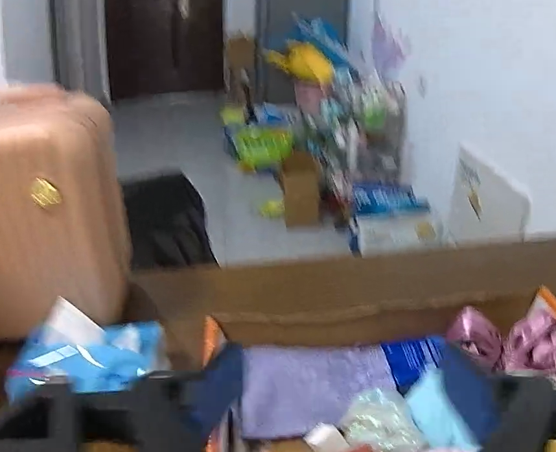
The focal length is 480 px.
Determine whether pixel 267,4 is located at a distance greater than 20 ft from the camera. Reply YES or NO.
NO
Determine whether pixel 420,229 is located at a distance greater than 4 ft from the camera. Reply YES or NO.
YES
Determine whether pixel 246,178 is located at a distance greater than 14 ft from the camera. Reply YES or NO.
NO
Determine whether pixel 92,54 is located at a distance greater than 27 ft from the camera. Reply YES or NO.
NO
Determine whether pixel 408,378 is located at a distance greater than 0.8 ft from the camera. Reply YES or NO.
YES
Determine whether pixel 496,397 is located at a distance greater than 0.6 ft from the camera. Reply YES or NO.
NO
